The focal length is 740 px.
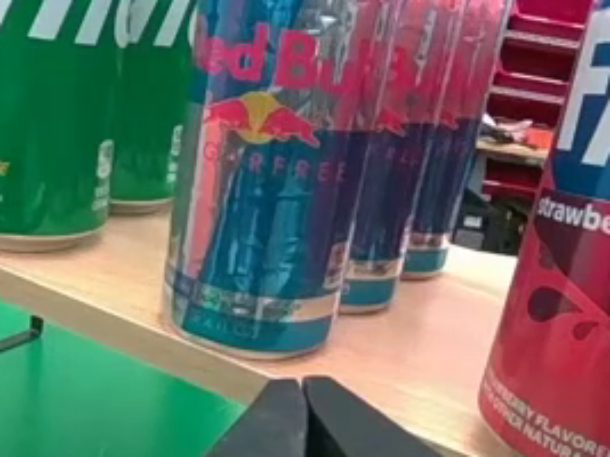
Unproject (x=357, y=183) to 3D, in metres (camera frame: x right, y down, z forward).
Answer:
(0.014, -0.012, 0.204)

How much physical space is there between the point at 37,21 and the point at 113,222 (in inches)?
3.87

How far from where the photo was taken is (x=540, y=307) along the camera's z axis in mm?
165

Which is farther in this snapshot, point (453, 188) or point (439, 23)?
point (453, 188)

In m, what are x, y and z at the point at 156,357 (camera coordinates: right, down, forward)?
(-0.045, 0.039, 0.217)

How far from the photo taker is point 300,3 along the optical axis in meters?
0.179

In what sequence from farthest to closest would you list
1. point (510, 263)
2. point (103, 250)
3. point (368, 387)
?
1. point (510, 263)
2. point (103, 250)
3. point (368, 387)

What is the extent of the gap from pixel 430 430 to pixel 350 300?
0.228 ft

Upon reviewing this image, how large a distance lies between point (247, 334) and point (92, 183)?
0.308 ft

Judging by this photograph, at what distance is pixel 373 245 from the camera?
0.804 feet

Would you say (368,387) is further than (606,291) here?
Yes

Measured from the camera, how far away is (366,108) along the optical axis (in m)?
0.198

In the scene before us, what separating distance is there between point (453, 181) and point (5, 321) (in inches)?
15.10

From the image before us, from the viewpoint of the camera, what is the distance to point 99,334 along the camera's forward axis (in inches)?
9.00

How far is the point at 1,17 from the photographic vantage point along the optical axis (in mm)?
227

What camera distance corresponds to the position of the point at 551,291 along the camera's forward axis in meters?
0.163

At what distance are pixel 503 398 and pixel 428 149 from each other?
0.337 feet

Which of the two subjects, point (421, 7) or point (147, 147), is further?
point (147, 147)

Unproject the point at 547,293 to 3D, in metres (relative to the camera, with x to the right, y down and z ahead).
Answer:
(0.052, 0.014, 0.164)

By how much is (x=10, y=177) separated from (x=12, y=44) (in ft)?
0.142

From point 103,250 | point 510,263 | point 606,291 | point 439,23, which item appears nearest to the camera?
point 606,291

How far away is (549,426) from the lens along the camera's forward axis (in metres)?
0.164

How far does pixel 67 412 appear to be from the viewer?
44.0 cm
